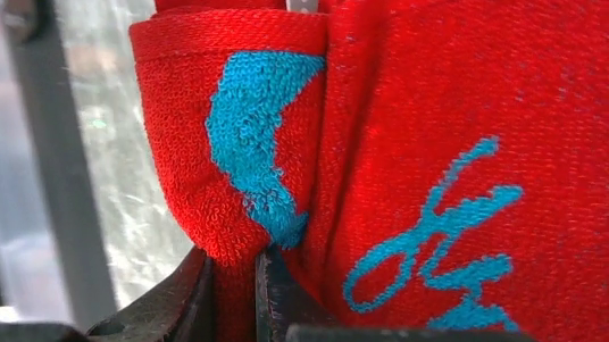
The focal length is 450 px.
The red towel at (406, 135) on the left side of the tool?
No.
